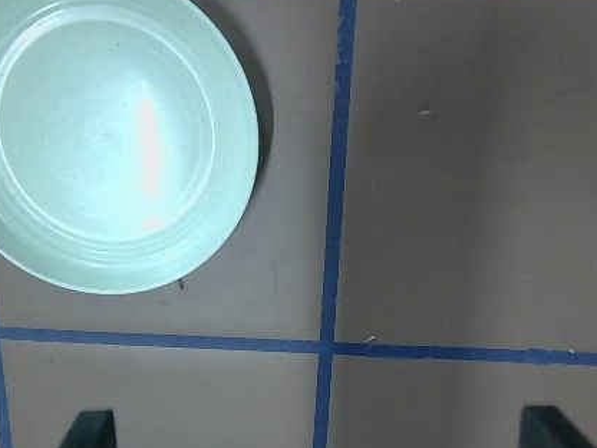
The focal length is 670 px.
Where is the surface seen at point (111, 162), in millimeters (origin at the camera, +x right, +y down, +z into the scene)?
(-119, -39, 423)

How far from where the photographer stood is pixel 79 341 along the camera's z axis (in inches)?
18.42

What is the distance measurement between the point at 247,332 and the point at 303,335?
39 millimetres

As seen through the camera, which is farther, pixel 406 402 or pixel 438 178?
pixel 406 402

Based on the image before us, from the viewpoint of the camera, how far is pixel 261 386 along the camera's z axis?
1.561 ft

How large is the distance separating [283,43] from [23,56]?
0.157m

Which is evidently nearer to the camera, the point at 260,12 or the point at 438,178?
the point at 260,12

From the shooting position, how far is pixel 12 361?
47.4cm

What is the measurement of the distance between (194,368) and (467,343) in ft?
0.626

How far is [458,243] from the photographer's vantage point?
44.0 centimetres

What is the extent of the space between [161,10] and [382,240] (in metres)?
0.195

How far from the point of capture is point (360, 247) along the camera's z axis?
0.443 meters

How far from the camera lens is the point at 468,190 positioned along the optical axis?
429mm

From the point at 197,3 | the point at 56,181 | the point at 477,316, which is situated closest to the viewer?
the point at 197,3

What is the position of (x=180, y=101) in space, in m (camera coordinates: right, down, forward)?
(-0.072, -0.075, 0.411)

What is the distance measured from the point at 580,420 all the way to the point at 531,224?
153 millimetres

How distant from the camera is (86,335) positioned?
46.6cm

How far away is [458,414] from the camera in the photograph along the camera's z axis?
47.8cm

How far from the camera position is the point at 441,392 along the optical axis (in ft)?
1.554

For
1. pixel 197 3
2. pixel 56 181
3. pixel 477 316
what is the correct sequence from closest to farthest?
pixel 197 3, pixel 56 181, pixel 477 316

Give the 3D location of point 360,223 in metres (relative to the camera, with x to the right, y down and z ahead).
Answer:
(0.040, 0.000, 0.438)

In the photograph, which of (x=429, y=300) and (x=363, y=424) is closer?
(x=429, y=300)

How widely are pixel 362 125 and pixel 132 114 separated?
0.142 metres
